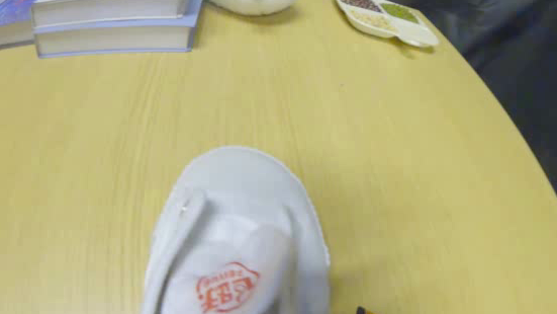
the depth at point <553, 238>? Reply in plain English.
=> Point <553, 238> is at a depth of 267 mm.
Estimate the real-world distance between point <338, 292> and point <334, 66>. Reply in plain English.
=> Measured point to point, point <338, 292> and point <334, 66> are 274 mm apart.
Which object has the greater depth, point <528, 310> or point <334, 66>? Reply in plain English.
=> Of point <528, 310> and point <334, 66>, the one with the larger depth is point <334, 66>.
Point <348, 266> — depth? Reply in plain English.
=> Judging by eye, point <348, 266> is 200 mm from the camera.
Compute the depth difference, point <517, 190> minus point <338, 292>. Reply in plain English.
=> Relative to the camera, point <517, 190> is deeper than point <338, 292> by 113 mm.
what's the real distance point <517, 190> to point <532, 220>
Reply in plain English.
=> The real-world distance between point <517, 190> and point <532, 220> is approximately 43 mm.
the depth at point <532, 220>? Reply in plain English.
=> Point <532, 220> sits 275 mm from the camera.
